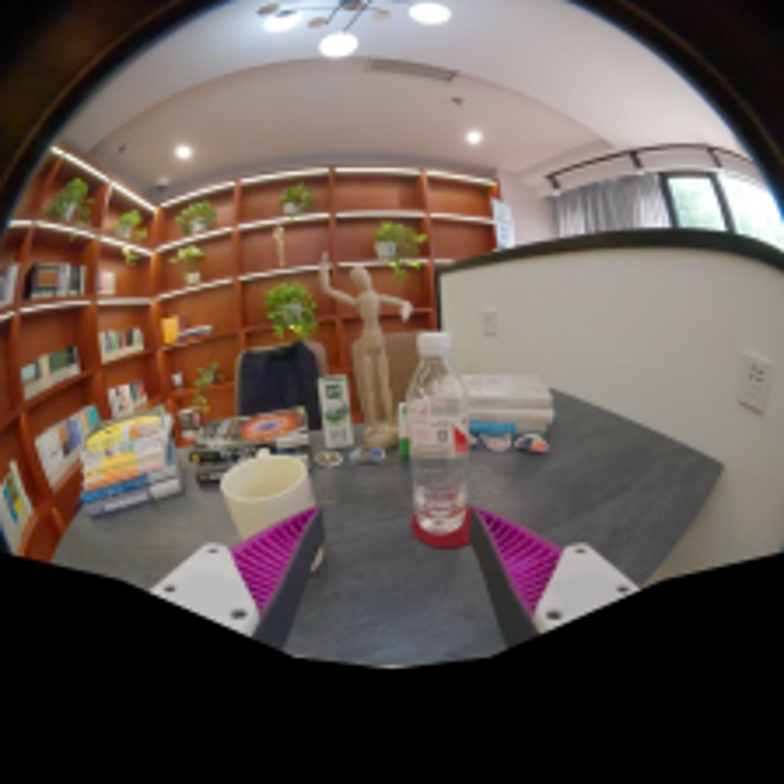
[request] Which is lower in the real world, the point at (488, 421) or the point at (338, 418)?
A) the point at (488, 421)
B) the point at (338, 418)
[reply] A)
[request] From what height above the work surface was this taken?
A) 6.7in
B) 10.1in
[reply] B)
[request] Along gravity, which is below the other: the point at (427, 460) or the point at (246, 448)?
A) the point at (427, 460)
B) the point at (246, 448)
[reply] B)
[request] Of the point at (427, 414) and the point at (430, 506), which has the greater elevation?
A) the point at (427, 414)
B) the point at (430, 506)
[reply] A)
